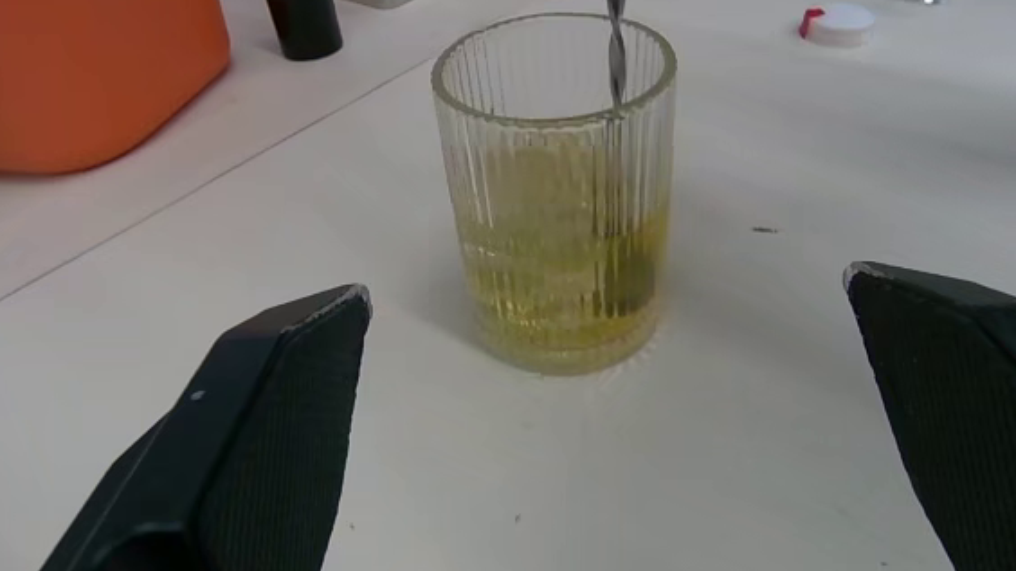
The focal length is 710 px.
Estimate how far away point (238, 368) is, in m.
0.070
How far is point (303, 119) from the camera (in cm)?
37.9
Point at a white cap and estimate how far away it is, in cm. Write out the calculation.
Location: (834, 24)
Opposite edges: (802, 25), (874, 25)
Size in the image = 874 - 802 = 72 px
Real size ≈ 3.8 cm
Distance = focal length · real size / size in the image = 710 · 3.8 / 72 = 37.5 cm
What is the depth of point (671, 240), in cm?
27.7
